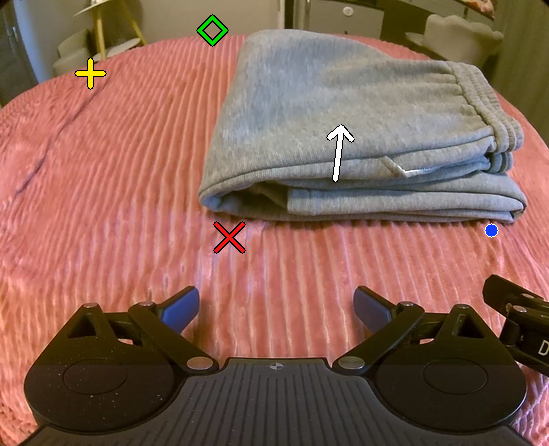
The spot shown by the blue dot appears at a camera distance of seven inches.
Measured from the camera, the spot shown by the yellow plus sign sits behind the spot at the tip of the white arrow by seven inches.
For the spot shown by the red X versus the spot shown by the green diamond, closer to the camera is the spot shown by the red X.
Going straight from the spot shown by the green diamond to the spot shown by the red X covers seventy-three inches.
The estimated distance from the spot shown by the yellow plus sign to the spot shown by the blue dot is twenty-eight inches.
